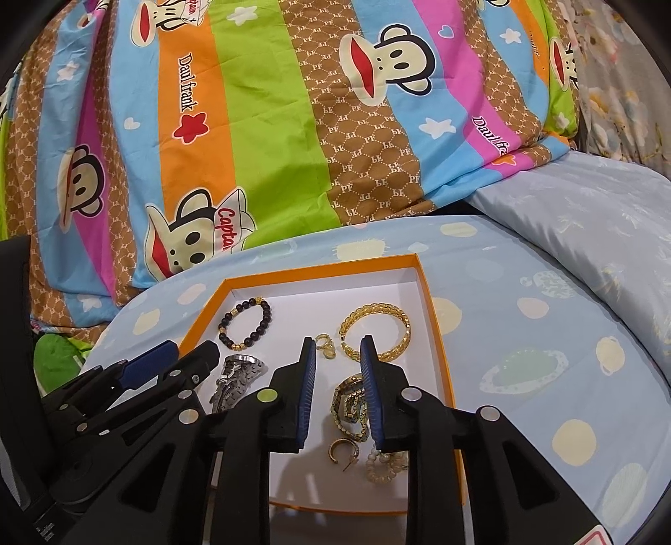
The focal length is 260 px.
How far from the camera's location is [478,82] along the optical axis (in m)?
0.366

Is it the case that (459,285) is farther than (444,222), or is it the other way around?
(444,222)

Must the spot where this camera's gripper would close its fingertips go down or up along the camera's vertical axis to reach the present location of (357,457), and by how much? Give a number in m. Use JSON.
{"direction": "down", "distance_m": 0.065}

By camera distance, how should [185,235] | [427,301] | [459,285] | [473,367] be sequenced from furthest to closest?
1. [185,235]
2. [459,285]
3. [427,301]
4. [473,367]

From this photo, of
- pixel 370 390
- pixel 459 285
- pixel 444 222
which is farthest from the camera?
pixel 444 222

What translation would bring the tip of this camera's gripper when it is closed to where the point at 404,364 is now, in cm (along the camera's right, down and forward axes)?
(4.6, 2.1, 4.4)

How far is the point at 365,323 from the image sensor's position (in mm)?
215

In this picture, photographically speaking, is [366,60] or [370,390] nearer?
[370,390]

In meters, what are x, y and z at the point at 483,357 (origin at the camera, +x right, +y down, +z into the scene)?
(0.104, 0.054, 0.159)

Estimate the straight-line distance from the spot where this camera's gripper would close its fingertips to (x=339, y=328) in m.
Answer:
0.089

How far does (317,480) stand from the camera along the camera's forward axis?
0.385ft

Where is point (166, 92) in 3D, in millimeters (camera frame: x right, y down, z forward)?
(-331, -367, 314)

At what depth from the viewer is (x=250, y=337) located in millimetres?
225

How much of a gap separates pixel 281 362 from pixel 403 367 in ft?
0.313

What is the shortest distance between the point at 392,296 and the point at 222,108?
0.433 meters

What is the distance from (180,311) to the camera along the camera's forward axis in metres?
0.290

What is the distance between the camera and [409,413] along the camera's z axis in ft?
0.232

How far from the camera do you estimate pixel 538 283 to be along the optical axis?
0.655 ft

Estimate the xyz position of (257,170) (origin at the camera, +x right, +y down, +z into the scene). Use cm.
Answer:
(-12.5, -17.6, 36.7)

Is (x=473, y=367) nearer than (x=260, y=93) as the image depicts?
Yes

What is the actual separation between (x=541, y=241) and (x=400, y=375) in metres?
0.263

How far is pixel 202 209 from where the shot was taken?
0.370m

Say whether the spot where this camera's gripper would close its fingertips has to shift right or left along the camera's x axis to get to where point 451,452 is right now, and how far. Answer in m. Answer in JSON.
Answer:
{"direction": "right", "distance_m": 0.028}

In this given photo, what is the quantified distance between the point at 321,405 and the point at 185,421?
0.114m

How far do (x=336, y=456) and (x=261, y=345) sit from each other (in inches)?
4.82

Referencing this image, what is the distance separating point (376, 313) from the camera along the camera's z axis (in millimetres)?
222

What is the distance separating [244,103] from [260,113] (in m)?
0.043
